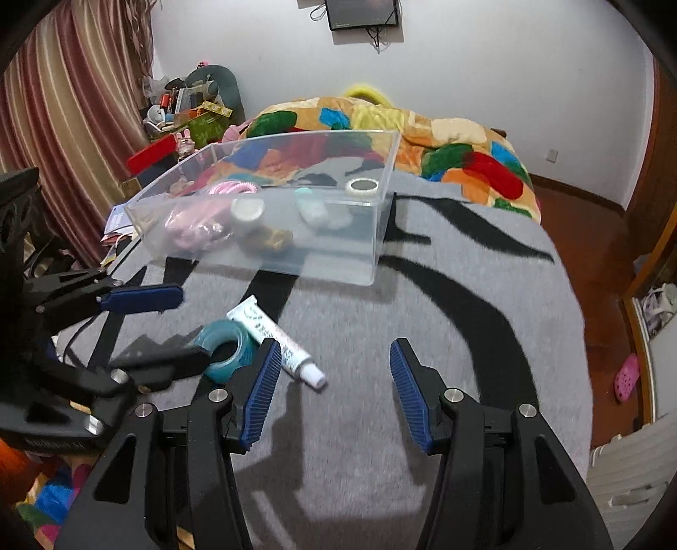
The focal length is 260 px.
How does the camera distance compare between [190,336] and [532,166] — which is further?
[532,166]

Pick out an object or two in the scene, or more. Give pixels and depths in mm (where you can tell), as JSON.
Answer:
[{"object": "small jar", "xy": [248, 210], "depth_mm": 166}, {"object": "patchwork quilt", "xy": [444, 143], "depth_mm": 614}, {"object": "clear plastic bin", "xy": [338, 262]}, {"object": "mint tube", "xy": [311, 209], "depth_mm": 152}, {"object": "teal tape ring", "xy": [226, 345]}, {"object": "white roll", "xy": [362, 187], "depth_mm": 254}]

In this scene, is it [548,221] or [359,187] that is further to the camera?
[548,221]

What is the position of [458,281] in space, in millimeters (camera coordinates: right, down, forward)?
(94, 0, 180)

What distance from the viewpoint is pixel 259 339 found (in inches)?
6.00

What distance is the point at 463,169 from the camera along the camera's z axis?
1.652 feet

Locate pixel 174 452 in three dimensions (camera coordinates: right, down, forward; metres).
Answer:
(-0.050, 0.054, 0.058)

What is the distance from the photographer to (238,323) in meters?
0.158

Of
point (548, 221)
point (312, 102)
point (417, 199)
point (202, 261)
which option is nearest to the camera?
point (202, 261)

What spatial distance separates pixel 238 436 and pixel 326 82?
5.999ft

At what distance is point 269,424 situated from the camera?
0.126 meters

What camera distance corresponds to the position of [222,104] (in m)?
1.390

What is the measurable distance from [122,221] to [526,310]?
1094mm

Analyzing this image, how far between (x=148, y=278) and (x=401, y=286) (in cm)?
25.3

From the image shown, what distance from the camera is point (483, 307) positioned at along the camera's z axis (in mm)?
159

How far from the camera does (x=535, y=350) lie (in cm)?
12.9

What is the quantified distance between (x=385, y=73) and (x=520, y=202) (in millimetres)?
1325

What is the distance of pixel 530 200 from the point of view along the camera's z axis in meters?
0.431
